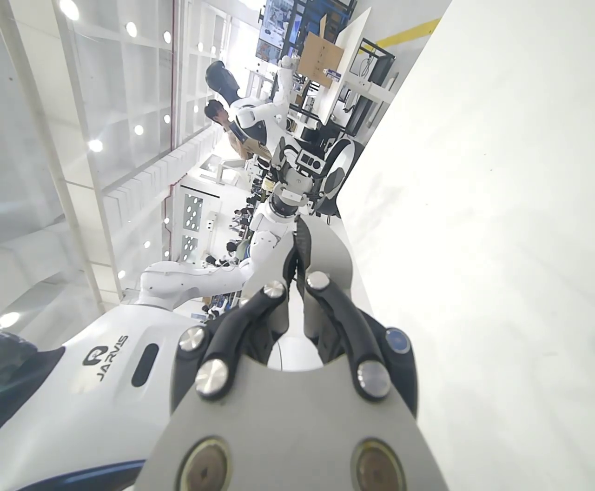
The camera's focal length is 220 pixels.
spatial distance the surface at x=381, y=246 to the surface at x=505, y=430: 283 millimetres
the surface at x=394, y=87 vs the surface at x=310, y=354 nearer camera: The surface at x=310, y=354
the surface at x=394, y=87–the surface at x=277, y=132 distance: 1078 millimetres
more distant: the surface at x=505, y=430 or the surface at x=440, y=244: The surface at x=440, y=244
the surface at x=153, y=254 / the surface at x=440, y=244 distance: 6290 millimetres
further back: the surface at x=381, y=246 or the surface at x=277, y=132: The surface at x=277, y=132
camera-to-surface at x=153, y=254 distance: 5194 millimetres
